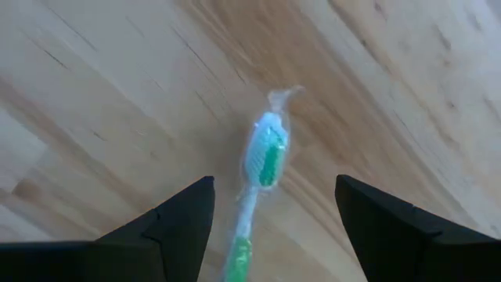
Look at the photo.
1. If I'm the end effector, what's the offset to the green-bristled toothbrush located at (267, 151) from my fingertips?
6 millimeters left, 14 millimeters up, 3 millimeters forward
